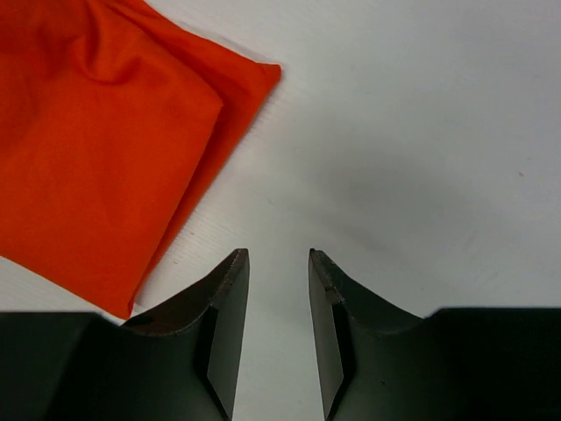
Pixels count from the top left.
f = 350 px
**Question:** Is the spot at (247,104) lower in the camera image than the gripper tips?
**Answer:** no

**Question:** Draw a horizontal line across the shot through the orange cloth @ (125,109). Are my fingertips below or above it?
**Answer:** below

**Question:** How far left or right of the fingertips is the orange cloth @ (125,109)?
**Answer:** left by 9.7 centimetres

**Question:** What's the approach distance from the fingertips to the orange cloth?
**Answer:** 10.8 centimetres

